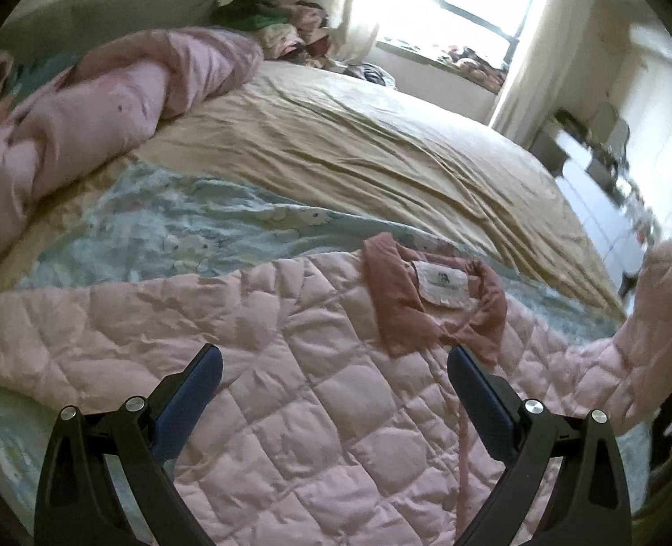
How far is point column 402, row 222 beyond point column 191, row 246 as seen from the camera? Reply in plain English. Taking point column 191, row 246 as the reference, point column 402, row 222 is farther away by 12.1 centimetres.
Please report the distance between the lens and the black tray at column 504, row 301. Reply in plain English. I can't tell, because I don't see any black tray.
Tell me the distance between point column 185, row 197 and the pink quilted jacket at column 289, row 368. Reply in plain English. The straight-line distance between point column 185, row 197 and the pink quilted jacket at column 289, row 368 is 35.3 centimetres.
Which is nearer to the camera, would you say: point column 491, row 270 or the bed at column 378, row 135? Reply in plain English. Of point column 491, row 270 and the bed at column 378, row 135, nearest the camera position is point column 491, row 270.
